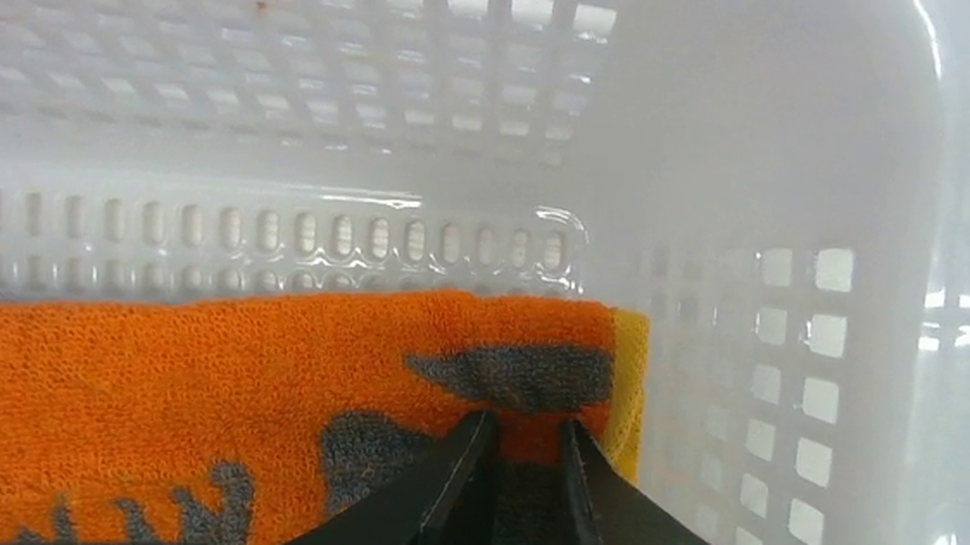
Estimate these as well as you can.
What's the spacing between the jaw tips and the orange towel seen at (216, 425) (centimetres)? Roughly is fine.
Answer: 6 cm.
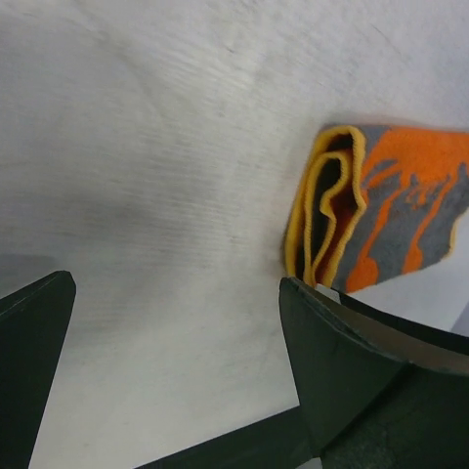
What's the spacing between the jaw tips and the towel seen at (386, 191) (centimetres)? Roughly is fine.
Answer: 19 cm.
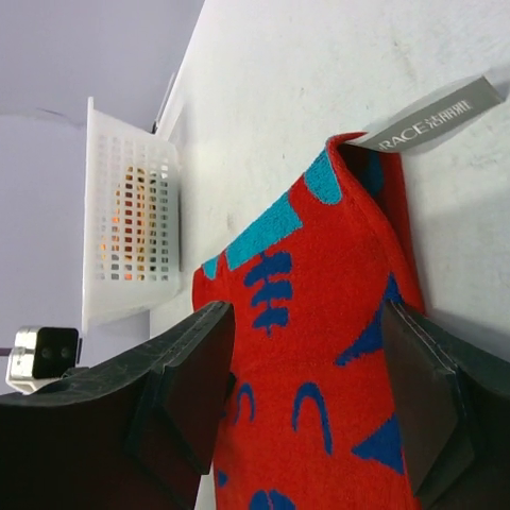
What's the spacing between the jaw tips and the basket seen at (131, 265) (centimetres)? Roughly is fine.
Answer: 37 cm.
